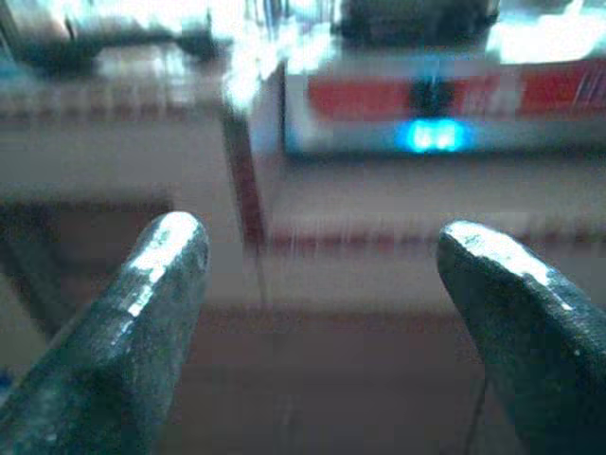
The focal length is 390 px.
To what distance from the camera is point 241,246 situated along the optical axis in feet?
1.073

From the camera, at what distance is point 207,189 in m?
0.296

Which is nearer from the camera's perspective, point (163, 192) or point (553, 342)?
point (553, 342)

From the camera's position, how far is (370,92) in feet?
1.223

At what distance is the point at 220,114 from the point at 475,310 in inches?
8.66

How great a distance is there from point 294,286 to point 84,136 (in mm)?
213

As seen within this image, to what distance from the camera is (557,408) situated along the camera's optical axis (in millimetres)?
63

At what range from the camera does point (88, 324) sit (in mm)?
60

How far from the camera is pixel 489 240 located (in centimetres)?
8.6

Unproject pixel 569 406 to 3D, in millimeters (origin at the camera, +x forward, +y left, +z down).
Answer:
(60, -41, 28)

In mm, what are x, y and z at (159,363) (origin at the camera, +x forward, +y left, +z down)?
(70, 27, 25)

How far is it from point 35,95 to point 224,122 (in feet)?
0.463

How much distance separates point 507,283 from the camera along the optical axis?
73 millimetres

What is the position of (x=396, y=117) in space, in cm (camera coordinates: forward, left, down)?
(37.8, -8.8, -10.8)

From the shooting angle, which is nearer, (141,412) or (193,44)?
(141,412)

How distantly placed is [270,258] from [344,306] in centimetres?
10.5

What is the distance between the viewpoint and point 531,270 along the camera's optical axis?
72 mm

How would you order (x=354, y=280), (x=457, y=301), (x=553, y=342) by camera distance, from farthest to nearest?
(x=354, y=280) → (x=457, y=301) → (x=553, y=342)

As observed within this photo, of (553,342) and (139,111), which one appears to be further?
(139,111)

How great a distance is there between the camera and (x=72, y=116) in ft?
0.905

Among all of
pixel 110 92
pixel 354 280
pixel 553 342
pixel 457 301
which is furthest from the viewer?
pixel 354 280

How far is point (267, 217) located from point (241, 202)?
2.4cm

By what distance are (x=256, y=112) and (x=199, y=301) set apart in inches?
8.42
